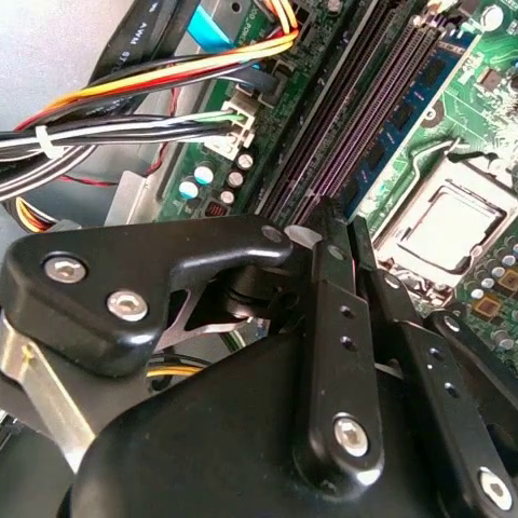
With the camera unmoved, the horizontal direction the motherboard located at <487, 148> must move in to be centred is left.
To get to the spot where the processor socket located at <461, 209> is, the motherboard located at <487, 148> should go, by the camera's axes, 0 in left, 1 in down and 0 in forward.
